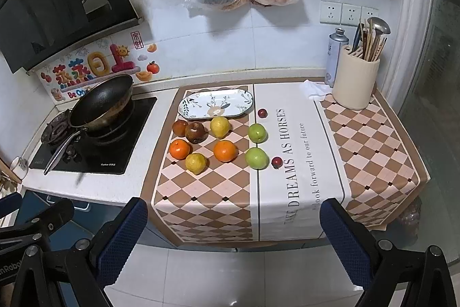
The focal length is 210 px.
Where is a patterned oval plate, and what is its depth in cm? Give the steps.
Location: (223, 102)
Endpoints: (178, 107), (253, 101)
Apparent span = sqrt((253 - 178)^2 + (107 - 101)^2) = 75 px
Physical span ≈ 27.7 cm
Depth = focal length * physical span / apparent span = 210 * 27.7 / 75 = 77.6 cm
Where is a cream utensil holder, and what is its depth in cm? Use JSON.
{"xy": [355, 74], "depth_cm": 58.5}
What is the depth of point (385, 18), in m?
0.59
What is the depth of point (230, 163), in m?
0.59
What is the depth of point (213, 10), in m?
0.63
